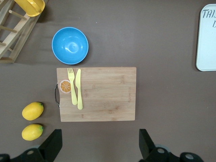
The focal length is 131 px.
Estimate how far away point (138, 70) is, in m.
0.559
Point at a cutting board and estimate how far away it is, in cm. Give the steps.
Position in the image: (97, 93)
Edge pixels: (59, 94), (135, 94)
Apparent size = 135 - 59 = 76 px
True size ≈ 32.3 cm
Depth = focal length * true size / apparent size = 131 * 32.3 / 76 = 55.7 cm
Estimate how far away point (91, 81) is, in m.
0.547
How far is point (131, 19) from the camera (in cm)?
52.3
